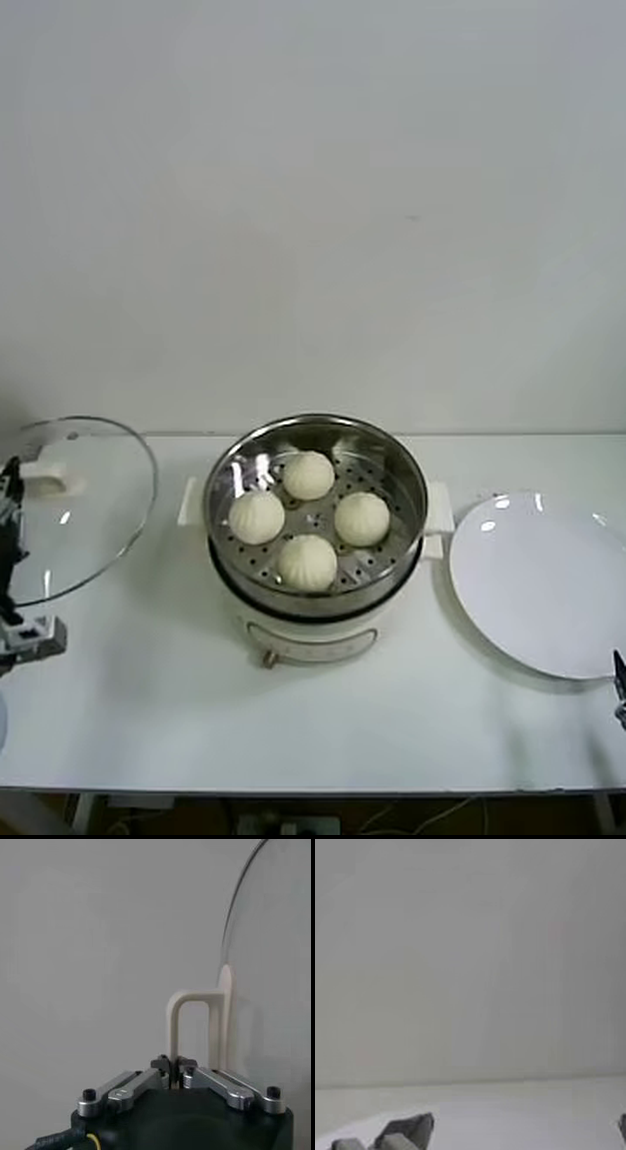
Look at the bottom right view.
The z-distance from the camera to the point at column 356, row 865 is 702 mm.
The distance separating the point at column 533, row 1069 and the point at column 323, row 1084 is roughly 316 mm.
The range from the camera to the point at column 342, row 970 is 723 mm.
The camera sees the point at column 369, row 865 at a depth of 701 mm.
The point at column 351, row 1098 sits 700 mm from the camera.
